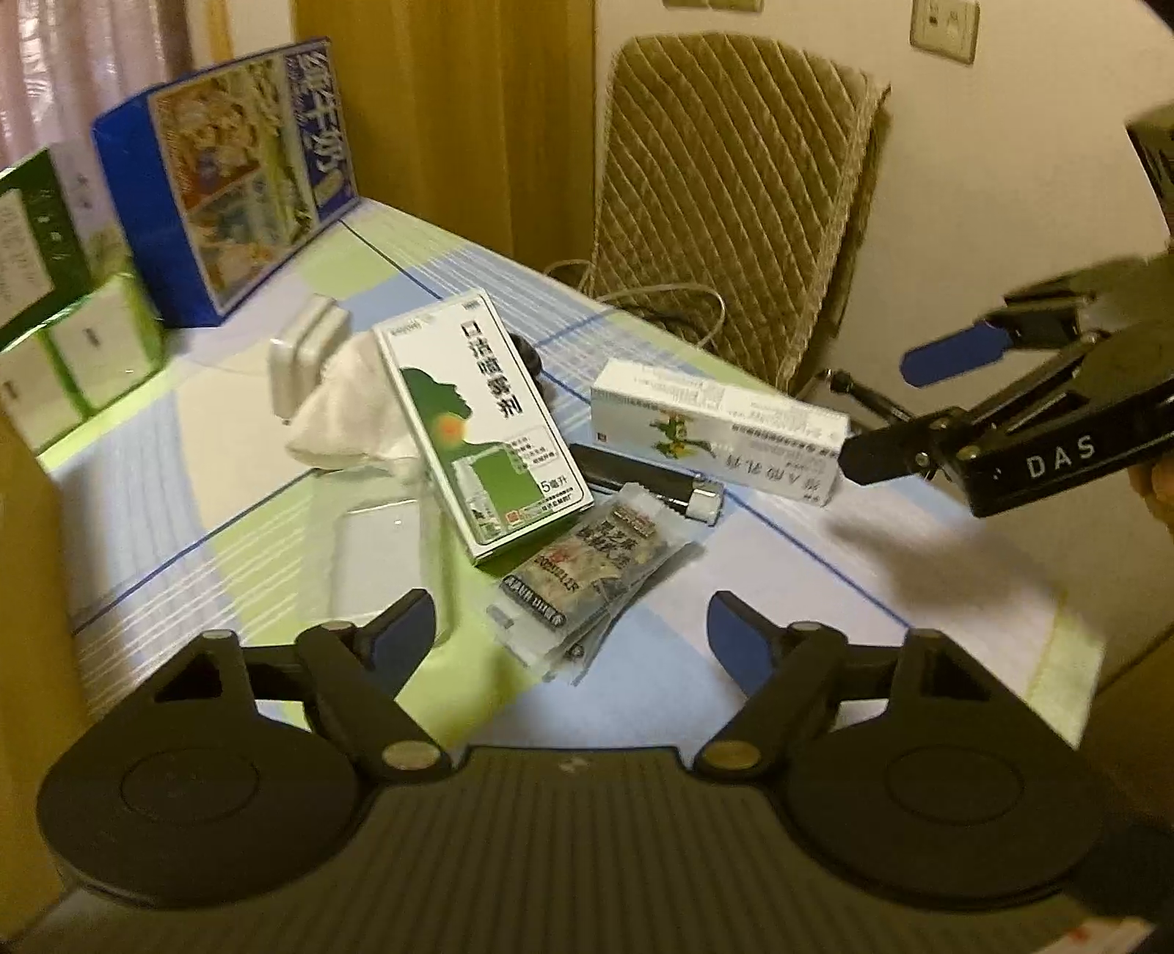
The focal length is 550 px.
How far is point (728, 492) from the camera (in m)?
0.263
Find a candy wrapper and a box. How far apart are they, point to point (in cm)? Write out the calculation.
Candy wrapper: pixel (556, 607), depth ~ 19.6 cm
Box: pixel (495, 452), depth ~ 22.5 cm
Difference in the image plane ~ 6.3 cm
Depth difference = 22.5 - 19.6 = 2.9 cm
Distance = sqrt(difference in the image plane**2 + depth difference**2) = sqrt(6.3**2 + 2.9**2) = 6.9 cm
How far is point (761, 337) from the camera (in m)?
0.739
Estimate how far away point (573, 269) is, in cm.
98.1
